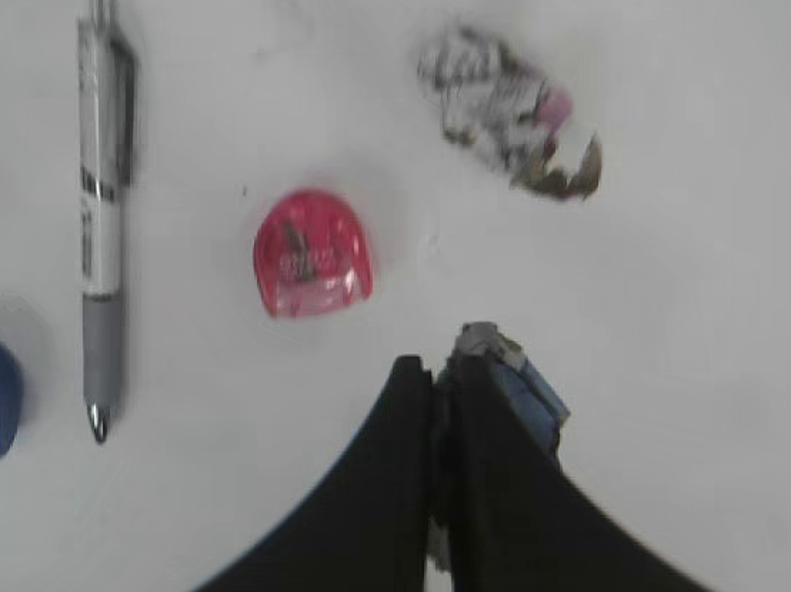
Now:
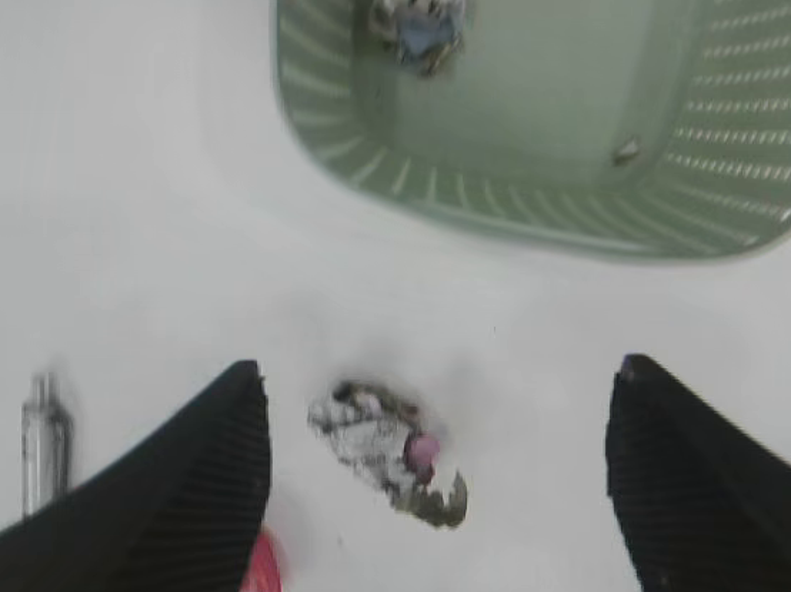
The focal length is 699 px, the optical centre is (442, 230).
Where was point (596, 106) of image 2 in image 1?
out of view
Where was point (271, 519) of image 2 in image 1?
[362, 197]
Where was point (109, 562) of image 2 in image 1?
on the gripper
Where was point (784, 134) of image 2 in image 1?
out of view
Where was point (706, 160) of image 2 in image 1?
out of view
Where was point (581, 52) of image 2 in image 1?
out of view
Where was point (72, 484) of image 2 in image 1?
[136, 136]
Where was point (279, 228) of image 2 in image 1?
out of view
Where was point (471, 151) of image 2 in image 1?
out of view
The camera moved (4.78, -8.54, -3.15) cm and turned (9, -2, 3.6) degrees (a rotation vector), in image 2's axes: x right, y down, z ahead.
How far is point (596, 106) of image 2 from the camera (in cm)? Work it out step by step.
Same point in image 1: out of view, so can't triangulate
Depth: about 26.7 cm
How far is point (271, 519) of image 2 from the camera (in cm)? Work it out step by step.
Same point in image 1: (362, 197)
Lens distortion: small
With the camera's turn undone = (362, 197) rotated by (-9, 2, -3.6) degrees = (388, 311)
Parallax in y = 311 - 519 = -208 px
Pixels from centre = 311 - 230 = 81 px
Depth = (focal length * move down - pixels from centre * move ahead) / parallax = (699 * (-8.54) - 81 * (-3.15)) / (-208) = (-5969.46 - (-255.15)) / (-208) = -5714.31 / (-208) = 27.5 cm
